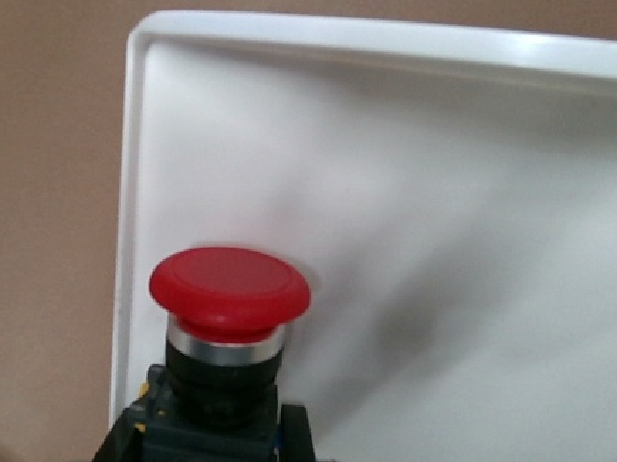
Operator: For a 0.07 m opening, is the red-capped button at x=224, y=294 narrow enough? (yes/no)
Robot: Yes.
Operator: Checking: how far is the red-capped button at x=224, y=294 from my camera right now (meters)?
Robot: 0.128
